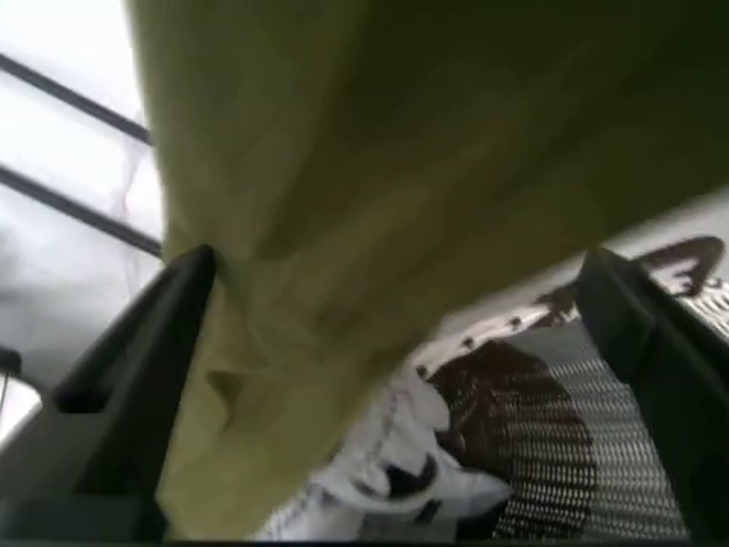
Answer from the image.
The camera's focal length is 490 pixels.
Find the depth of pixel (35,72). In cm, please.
~68.4 centimeters
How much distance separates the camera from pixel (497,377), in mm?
~731 millimeters
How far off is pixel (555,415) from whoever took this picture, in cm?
~68.3 centimeters
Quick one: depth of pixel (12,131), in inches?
~25.9 inches
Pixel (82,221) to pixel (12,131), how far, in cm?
~15.6 centimeters
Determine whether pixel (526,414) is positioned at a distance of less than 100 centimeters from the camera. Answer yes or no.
yes
